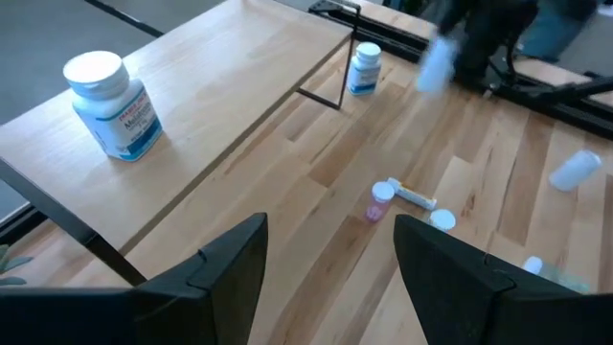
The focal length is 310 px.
**Question:** In the picture, if the white bottle located at (111, 103) slid a little to the right, would the sideways gap between the white bottle located at (111, 103) and the round cap located at (442, 217) widen?
**Answer:** no

**Question:** From the camera's view, which side of the gripper is the pink vial not on, left or right?
**Answer:** left

**Question:** Pushing the pink vial in a straight line until it touches the white bottle located at (111, 103): which way does the pink vial travel in the camera's view, right or left?
**Answer:** left

**Question:** If the camera's view of one object were obstructed by the other after lining them up, which would be doing the obstructing, the round cap located at (442, 217) or the white bottle located at (111, 103)?
**Answer:** the white bottle

**Question:** Suppose a depth sensor read the pink vial as exactly as far away as the white bottle located at (111, 103), and the reading for the white bottle located at (111, 103) was accurate. Was the reading for the pink vial too low or too high?
**Answer:** too low

